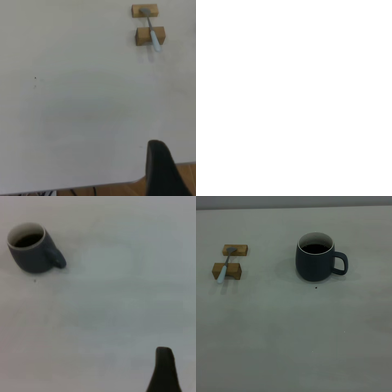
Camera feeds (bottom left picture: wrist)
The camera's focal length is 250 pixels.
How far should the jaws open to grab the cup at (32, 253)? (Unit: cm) Around 9.7 centimetres across.
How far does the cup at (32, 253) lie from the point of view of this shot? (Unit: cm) 52.3 centimetres, roughly.
